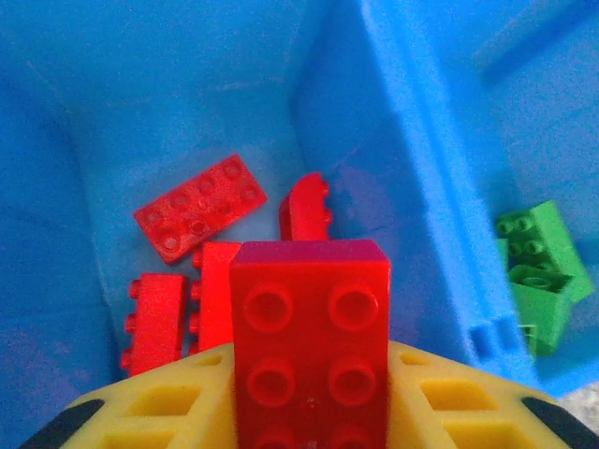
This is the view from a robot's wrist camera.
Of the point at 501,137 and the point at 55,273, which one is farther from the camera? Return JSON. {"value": "point at 501,137"}
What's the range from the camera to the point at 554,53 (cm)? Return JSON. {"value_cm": 22.1}
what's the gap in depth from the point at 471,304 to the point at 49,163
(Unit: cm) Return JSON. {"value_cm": 4.3}
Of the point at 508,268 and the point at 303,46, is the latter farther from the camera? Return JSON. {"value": false}
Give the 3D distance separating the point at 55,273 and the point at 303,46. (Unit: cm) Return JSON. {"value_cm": 15.3}
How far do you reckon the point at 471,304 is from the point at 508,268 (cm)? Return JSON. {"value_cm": 15.6}
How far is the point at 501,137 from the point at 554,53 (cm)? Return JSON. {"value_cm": 6.2}
